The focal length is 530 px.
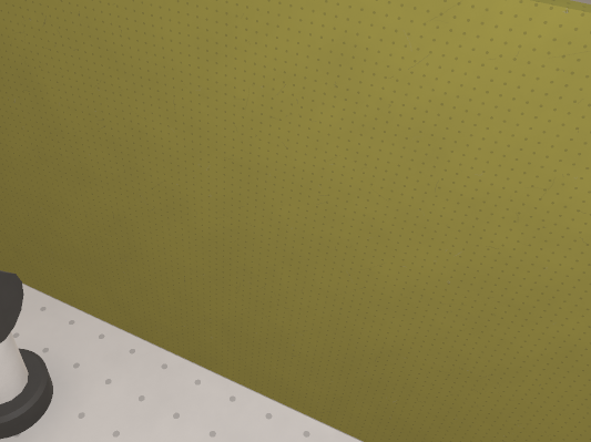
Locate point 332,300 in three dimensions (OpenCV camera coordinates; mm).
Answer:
(46, 101, 682)

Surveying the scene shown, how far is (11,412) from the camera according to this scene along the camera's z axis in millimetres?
473

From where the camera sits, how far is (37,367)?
20.01 inches

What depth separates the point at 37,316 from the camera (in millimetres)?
591

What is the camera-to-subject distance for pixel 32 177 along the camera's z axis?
78.5 centimetres

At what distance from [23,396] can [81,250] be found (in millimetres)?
398

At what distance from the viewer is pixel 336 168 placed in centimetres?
55.3

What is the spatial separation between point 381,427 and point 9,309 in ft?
1.900

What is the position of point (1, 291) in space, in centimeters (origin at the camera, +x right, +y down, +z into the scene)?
(-23.0, 5.5, 40.8)

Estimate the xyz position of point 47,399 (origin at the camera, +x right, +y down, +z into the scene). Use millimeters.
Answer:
(-239, 172, 507)

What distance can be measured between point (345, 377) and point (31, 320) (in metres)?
0.425

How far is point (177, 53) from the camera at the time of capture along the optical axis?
0.543m

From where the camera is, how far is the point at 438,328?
636mm

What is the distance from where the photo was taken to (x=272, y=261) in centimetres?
68.3

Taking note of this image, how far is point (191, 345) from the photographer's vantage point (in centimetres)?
89.4
